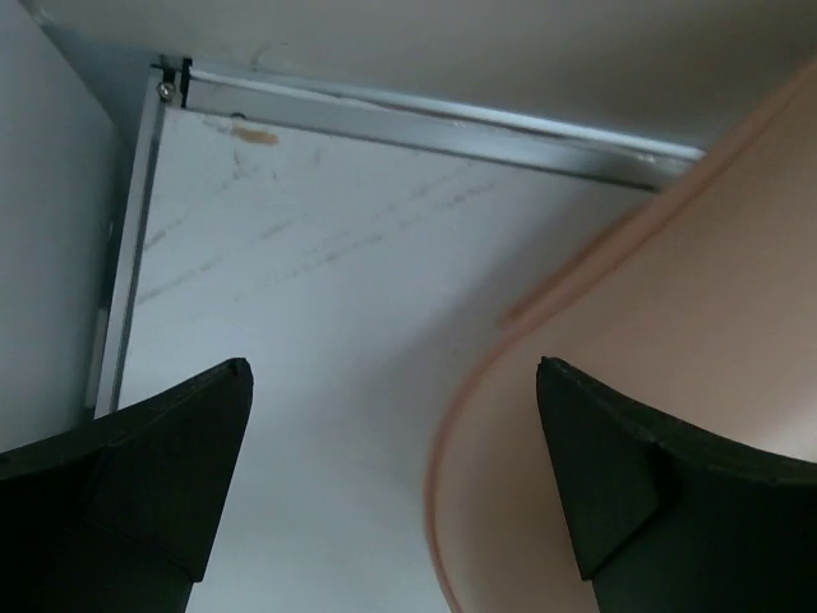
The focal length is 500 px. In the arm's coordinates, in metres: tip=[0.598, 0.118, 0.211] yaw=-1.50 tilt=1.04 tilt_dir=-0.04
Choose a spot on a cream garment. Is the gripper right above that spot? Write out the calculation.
Cream garment: pixel (687, 309)
Spot straight below the gripper: (351, 376)
Gap right in the image ≈ 0.120 m
Gap up in the image ≈ 0.023 m
Image right, in the arm's axes = (cos(yaw), sin(yaw)) = (cos(-1.50), sin(-1.50)) = (0.071, -0.997)
Image up, in the arm's axes = (-sin(yaw), cos(yaw)) = (0.997, 0.071)
Move = gap right × image right + gap up × image up = 0.120 × (0.071, -0.997) + 0.023 × (0.997, 0.071) = (0.031, -0.118) m
Goal = tip + move = (0.598, 0.118) + (0.031, -0.118) = (0.629, 0.000) m
Length of the move = √(0.031² + (-0.118)²) = 0.122 m
Lined up (within 0.02 m)? 0.122 ≥ 0.02, so no
